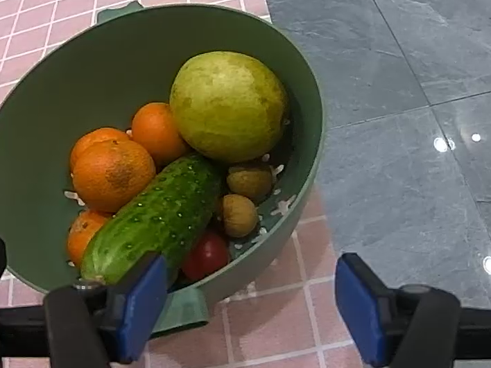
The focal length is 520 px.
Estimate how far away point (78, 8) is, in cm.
48.3
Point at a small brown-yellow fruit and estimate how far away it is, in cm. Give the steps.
Pixel: (238, 213)
Opposite edges: (239, 195), (239, 238)
Apparent size = 238 - 195 = 43 px
Real size ≈ 2.5 cm
Depth = focal length × real size / apparent size = 520 × 2.5 / 43 = 30.2 cm
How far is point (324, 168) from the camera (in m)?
0.81
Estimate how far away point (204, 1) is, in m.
0.45
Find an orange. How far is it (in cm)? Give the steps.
Pixel: (112, 172)
Opposite edges: (80, 198), (142, 146)
Apparent size = √((142 - 80)² + (198 - 146)²) = 81 px
Real size ≈ 4.5 cm
Depth = focal length × real size / apparent size = 520 × 4.5 / 81 = 28.9 cm
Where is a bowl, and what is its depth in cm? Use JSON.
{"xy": [123, 62], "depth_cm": 33.0}
